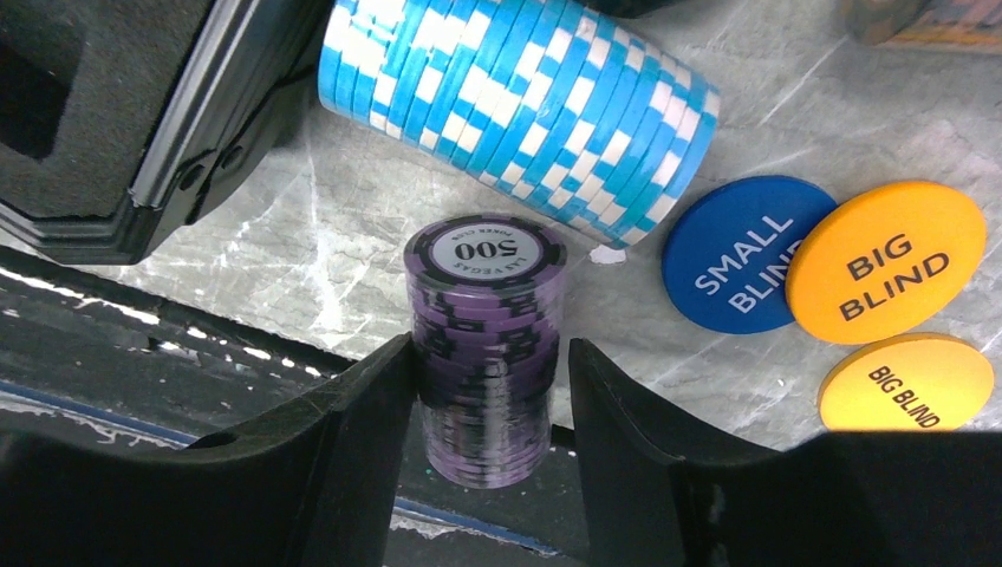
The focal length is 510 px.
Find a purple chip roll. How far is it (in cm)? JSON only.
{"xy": [487, 390], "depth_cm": 12.1}
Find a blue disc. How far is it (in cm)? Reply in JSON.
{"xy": [743, 254], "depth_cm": 13.8}
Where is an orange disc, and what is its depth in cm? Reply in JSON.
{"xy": [886, 260], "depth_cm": 13.1}
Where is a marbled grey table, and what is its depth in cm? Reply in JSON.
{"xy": [331, 248], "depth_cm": 15.4}
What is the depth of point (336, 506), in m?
0.081
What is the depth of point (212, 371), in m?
0.187
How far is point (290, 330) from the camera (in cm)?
17.4
